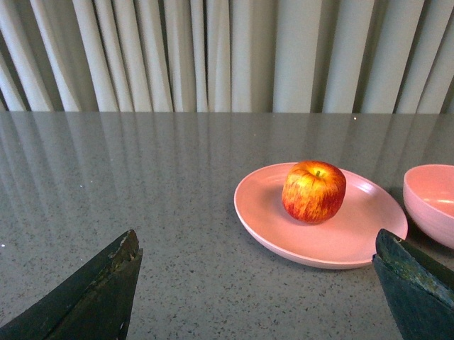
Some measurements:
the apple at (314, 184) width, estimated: 6.6 centimetres
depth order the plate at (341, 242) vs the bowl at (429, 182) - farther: the bowl
